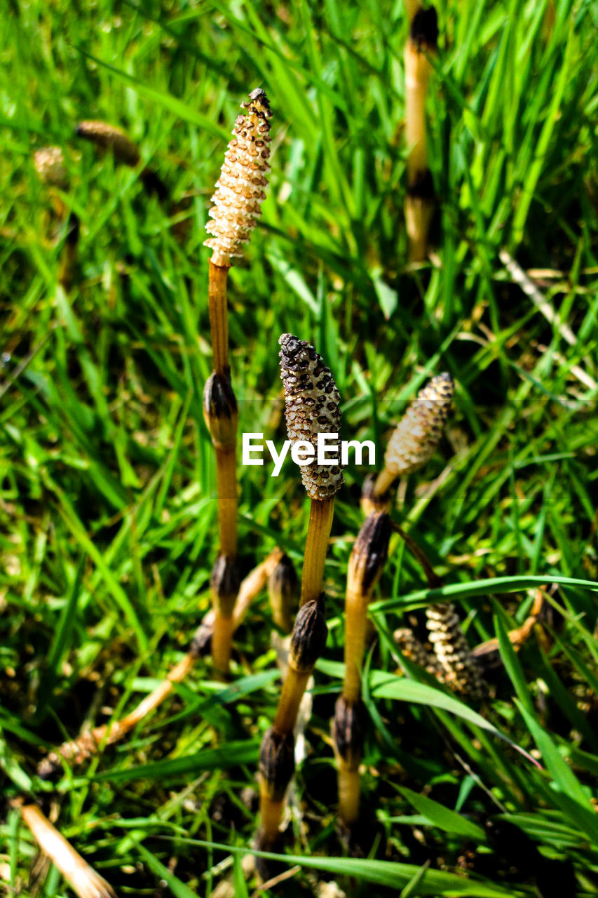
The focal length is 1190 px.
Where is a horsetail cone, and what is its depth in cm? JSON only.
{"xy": [242, 180], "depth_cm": 20.4}
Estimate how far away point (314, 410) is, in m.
0.180
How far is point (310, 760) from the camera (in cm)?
27.7
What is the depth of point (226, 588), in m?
0.266
